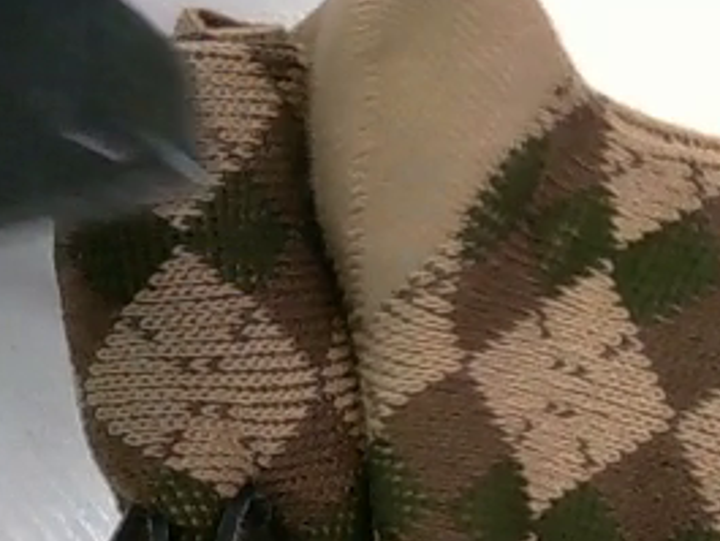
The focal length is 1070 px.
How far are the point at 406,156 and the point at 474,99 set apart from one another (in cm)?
1.1

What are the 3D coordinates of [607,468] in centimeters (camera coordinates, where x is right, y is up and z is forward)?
(3.2, -2.6, 14.0)

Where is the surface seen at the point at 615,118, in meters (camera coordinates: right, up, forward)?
(0.033, 0.019, 0.148)

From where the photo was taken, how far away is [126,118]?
98 millimetres

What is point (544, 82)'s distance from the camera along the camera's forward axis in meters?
0.14

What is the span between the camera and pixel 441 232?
0.14 m

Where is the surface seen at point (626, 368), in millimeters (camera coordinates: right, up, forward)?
(34, -13, 141)

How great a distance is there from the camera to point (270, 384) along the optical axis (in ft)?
0.43

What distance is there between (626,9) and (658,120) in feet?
0.06

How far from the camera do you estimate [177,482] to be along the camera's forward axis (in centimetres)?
13.0

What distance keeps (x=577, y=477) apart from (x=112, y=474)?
60 millimetres

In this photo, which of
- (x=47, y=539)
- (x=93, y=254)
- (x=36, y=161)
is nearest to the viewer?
(x=36, y=161)

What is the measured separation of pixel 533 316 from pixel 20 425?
8.9cm

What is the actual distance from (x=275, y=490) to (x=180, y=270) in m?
0.03

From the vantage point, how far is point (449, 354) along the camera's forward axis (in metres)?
0.14

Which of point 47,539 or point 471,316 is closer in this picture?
point 471,316

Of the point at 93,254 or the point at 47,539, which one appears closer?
the point at 93,254

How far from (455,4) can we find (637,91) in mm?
35

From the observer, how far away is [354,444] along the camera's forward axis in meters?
0.14

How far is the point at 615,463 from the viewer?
0.460 ft

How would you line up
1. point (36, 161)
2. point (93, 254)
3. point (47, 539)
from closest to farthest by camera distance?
point (36, 161) < point (93, 254) < point (47, 539)

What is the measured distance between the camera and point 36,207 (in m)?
0.09
